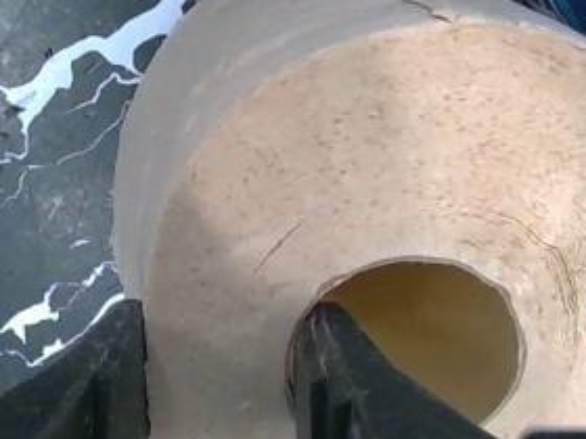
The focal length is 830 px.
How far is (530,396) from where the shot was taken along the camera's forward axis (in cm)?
14.4

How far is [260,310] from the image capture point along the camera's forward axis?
0.427ft

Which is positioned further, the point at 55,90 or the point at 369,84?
the point at 55,90

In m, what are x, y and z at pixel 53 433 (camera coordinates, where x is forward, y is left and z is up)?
(0.082, 0.024, -0.022)

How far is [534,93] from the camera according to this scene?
122 millimetres

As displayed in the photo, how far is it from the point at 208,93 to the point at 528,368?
72 mm

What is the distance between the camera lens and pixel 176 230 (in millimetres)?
124

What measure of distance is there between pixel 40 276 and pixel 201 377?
0.408ft

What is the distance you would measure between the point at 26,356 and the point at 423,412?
190mm

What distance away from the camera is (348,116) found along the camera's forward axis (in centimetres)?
12.0

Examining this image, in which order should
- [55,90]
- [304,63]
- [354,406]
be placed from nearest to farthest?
1. [354,406]
2. [304,63]
3. [55,90]

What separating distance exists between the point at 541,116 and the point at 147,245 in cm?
6.3

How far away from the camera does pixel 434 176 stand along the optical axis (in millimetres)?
125

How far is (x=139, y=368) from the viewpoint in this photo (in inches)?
4.39

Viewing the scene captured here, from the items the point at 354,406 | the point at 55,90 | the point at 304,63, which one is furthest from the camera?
the point at 55,90

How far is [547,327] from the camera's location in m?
0.139

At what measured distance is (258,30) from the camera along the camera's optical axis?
146mm

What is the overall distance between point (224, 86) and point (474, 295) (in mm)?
58

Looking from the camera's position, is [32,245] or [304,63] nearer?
[304,63]

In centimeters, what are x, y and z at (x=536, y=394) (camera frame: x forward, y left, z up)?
(14.4, -4.2, -3.0)

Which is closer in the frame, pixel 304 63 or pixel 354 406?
pixel 354 406

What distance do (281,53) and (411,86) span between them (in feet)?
0.068

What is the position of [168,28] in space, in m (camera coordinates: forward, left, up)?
(0.216, 0.033, 0.050)
